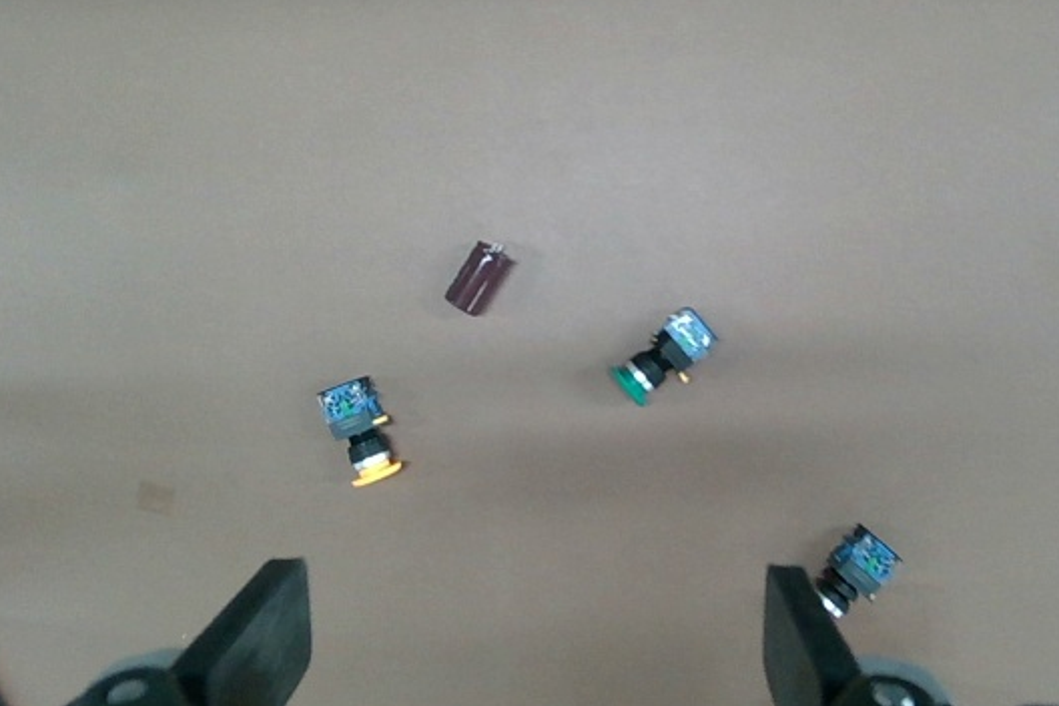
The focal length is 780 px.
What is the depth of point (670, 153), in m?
0.593
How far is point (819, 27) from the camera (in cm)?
58.5
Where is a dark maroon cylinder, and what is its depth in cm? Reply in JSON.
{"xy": [484, 269], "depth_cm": 57.6}
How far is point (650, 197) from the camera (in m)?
0.595
